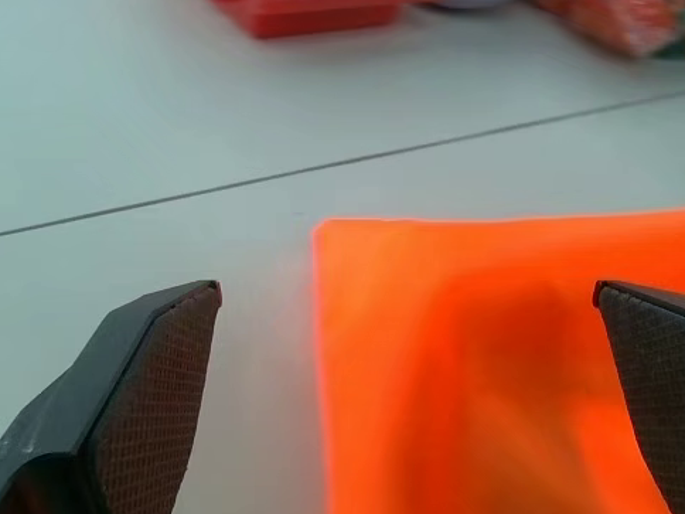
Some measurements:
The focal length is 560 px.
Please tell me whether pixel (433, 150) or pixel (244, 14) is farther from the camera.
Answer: Pixel (244, 14)
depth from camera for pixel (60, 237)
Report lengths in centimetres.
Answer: 17.1 centimeters
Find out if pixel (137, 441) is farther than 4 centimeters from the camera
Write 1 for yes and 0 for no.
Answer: 1
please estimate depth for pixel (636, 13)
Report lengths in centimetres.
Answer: 33.8 centimeters
